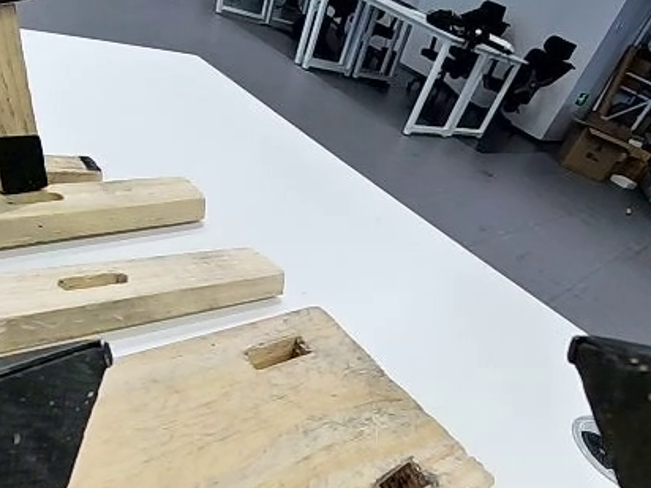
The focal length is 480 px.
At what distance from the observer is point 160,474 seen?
16.3 centimetres

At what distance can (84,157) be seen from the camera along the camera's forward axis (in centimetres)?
36.7

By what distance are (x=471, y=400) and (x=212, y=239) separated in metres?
0.210

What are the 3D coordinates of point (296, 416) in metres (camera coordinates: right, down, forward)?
(-0.013, 0.076, 0.205)

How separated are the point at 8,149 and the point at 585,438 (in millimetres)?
382

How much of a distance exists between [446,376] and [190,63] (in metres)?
0.552

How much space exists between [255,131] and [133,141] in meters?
0.148

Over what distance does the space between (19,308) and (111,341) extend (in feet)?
0.137

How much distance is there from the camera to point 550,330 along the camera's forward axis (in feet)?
1.300

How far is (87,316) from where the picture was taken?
0.763 ft

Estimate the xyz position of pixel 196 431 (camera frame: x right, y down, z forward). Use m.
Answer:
(-0.051, 0.074, 0.182)

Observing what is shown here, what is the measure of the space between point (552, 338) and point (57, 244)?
366mm

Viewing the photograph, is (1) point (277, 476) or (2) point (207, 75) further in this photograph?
(2) point (207, 75)

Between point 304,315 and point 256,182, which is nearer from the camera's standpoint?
point 304,315

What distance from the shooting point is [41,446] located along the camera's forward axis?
7.1cm

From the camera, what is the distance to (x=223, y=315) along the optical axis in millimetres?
283

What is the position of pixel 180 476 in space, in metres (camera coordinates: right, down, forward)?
(-0.052, 0.084, 0.164)

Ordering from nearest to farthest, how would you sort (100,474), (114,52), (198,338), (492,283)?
1. (100,474)
2. (198,338)
3. (492,283)
4. (114,52)

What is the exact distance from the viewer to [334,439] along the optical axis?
20.0 cm

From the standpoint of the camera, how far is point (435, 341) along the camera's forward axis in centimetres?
33.0

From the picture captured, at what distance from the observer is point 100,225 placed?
308 millimetres

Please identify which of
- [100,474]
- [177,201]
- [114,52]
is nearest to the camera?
[100,474]

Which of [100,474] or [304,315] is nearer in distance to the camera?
[100,474]
